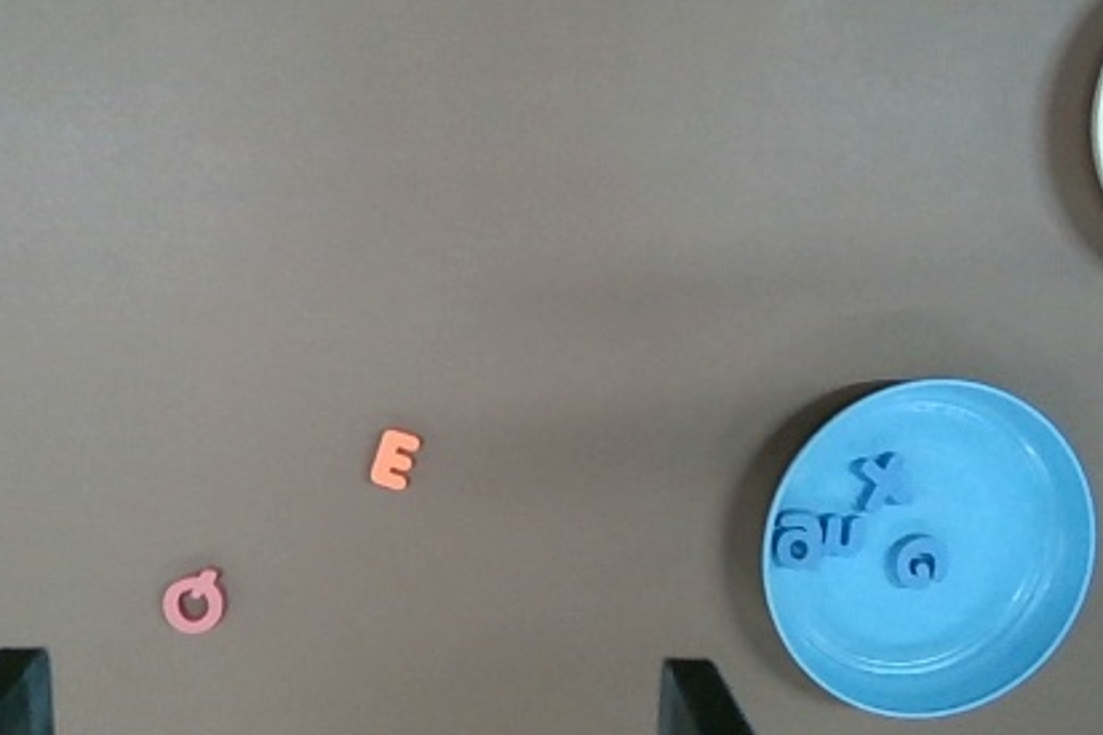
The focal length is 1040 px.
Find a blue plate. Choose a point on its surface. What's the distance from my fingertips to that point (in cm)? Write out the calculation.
Where the fingertips would meet: pixel (357, 707), depth ≈ 16.4 cm
Blue plate: pixel (1013, 600), depth ≈ 60.8 cm
Forward = object depth − fingertip depth = 60.8 − 16.4 = 44.4 cm
Right of the fingertips ≈ 36.0 cm
Down from the fingertips ≈ 10.6 cm
Distance = √(forward² + right² + down²) = √(44.4² + 36.0² + 10.6²) = 58.1 cm
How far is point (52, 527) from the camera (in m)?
0.577
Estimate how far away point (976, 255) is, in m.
0.599
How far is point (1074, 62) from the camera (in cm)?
59.3
